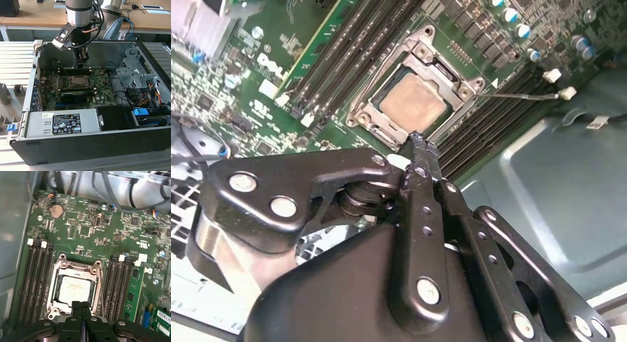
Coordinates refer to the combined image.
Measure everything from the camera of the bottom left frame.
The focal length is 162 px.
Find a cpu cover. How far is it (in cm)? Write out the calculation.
Location: (79, 266)
Edges: (50, 285), (99, 293)
Size in the image = √((99 - 50)² + (293 - 285)²) = 50 px
Real size ≈ 7.5 cm
Distance from the camera = focal length · real size / size in the image = 162 · 7.5 / 50 = 24.3 cm
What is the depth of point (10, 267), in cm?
22.0
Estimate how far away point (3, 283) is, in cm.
20.3
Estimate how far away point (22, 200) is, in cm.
21.5
